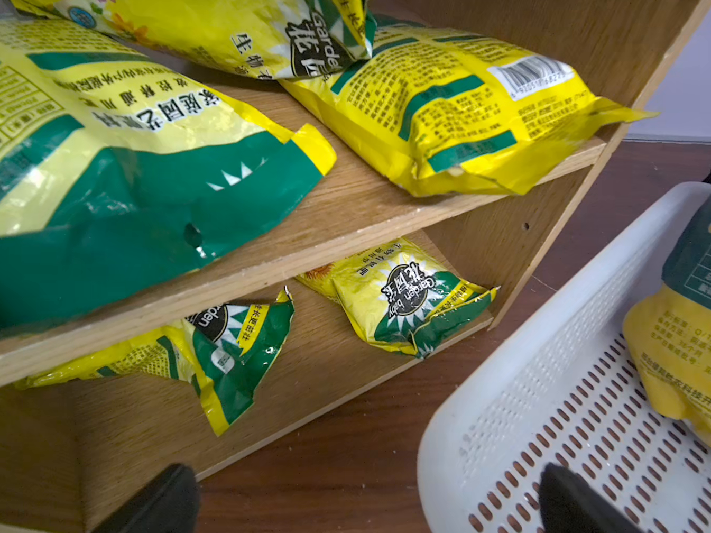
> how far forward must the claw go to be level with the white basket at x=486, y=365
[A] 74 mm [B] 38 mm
A
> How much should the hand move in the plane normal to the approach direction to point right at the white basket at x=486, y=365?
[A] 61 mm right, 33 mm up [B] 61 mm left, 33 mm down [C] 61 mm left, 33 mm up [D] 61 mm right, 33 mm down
D
